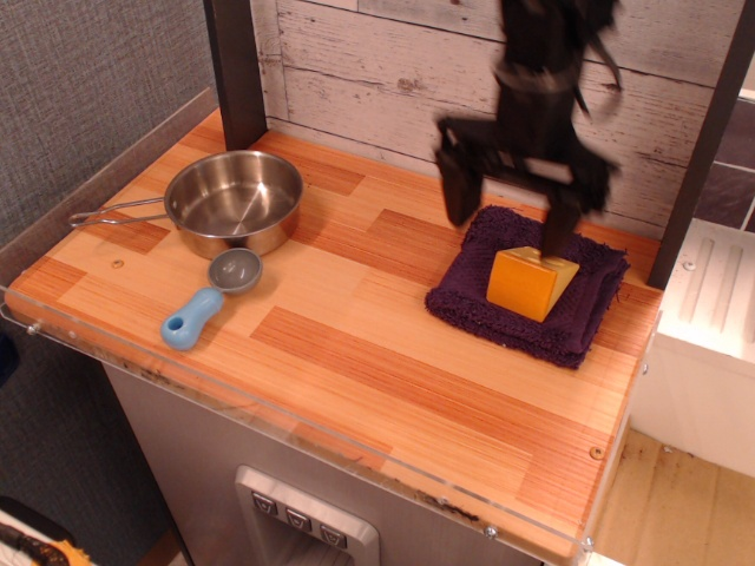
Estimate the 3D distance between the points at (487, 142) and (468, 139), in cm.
2.1
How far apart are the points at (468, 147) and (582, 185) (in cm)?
6.9
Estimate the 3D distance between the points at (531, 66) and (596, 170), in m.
0.064
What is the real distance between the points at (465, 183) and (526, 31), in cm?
10.1
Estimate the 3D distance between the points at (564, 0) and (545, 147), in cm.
7.7
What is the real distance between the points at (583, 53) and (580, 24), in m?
0.021
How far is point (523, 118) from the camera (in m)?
0.364
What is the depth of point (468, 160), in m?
0.405
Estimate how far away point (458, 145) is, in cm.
40.6
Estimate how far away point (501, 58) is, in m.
0.354
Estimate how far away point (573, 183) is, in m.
0.378
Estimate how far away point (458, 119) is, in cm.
40.1
